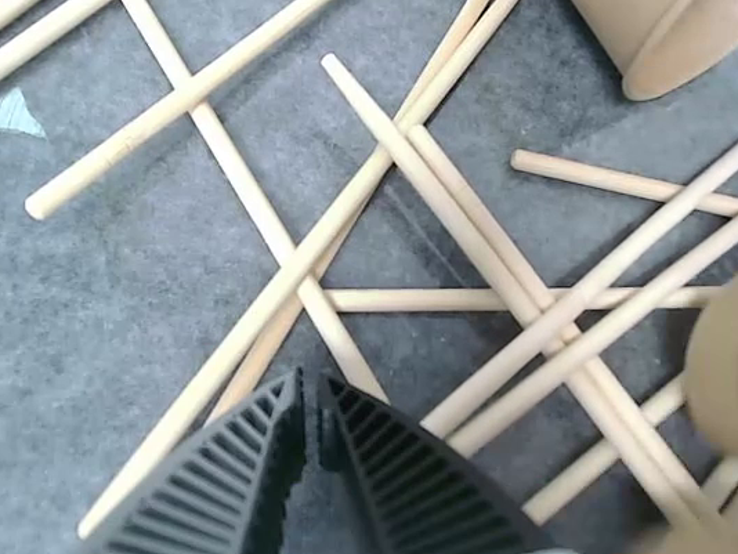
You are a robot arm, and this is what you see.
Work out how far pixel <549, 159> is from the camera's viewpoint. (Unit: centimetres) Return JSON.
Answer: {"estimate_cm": 17.1}
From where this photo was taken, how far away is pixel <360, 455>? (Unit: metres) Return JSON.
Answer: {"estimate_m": 0.102}
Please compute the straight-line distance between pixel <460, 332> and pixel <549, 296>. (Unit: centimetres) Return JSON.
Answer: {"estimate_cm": 2.3}
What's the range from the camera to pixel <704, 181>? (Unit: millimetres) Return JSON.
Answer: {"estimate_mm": 177}
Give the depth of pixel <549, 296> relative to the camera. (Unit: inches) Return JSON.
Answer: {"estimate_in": 5.9}
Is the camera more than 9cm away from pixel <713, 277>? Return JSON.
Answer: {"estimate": true}
